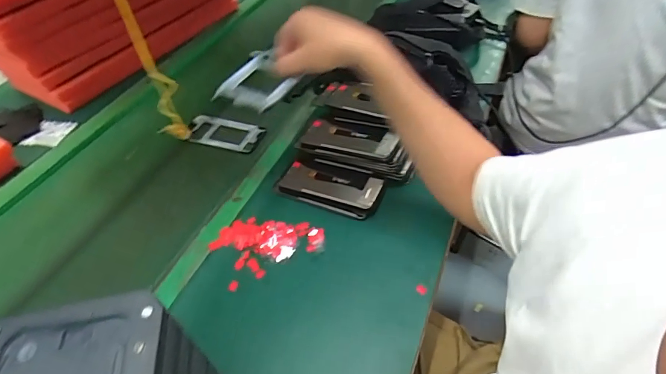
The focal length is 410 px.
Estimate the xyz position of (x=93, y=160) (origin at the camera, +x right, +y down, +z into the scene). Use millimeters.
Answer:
(-448, -50, 759)

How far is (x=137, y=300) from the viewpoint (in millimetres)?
252

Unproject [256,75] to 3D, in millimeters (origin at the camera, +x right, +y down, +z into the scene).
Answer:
(-105, -152, 554)

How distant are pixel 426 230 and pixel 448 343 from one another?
0.220 m

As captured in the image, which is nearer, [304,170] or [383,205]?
[383,205]

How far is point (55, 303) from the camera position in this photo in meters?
0.668

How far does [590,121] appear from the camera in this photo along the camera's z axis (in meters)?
0.919

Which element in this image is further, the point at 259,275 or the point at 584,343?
the point at 259,275

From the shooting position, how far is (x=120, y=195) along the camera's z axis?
0.770 metres

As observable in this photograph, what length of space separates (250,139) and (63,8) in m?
0.391

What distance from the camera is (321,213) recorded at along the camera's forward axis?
613 mm

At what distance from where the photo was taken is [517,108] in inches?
40.44

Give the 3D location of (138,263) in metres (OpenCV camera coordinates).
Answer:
(-0.351, 0.138, 0.732)

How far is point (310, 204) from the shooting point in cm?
62.5

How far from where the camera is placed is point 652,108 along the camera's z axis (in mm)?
876

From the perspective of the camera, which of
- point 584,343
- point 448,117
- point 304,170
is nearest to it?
point 584,343

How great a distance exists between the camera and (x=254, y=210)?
0.618 metres

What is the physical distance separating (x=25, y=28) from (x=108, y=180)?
30.0cm

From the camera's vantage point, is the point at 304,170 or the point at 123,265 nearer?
the point at 304,170

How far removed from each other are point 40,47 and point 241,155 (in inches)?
16.95

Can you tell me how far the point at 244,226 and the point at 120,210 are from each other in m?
0.319

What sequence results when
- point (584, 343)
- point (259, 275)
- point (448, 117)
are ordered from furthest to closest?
point (259, 275) > point (448, 117) > point (584, 343)

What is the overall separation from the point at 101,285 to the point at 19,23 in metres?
0.479
